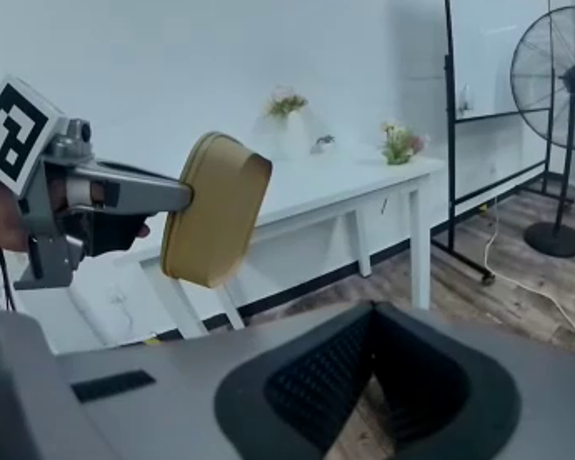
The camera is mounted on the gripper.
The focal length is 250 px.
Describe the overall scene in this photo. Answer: A gripper on the left holds a tan, rounded container in a room with pale walls and a wood-look floor. Behind it, a white table holds flower arrangements, with a whiteboard on a wheeled stand and a large black fan to the right. Part of another grey and black gripper fills the bottom of the view.
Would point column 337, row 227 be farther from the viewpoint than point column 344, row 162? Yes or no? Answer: Yes.
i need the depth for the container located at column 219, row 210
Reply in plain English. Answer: The distance between the camera and the container located at column 219, row 210 comes out to 0.254m.
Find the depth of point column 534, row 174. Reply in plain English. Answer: Point column 534, row 174 has a depth from the camera of 1.641m.
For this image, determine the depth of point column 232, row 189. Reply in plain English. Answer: The depth of point column 232, row 189 is 0.252m.
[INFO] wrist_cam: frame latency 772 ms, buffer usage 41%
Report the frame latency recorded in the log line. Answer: The recorded frame latency is 772 ms.
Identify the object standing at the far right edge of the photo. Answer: A black pedestal fan
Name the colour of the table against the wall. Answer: The table is white.
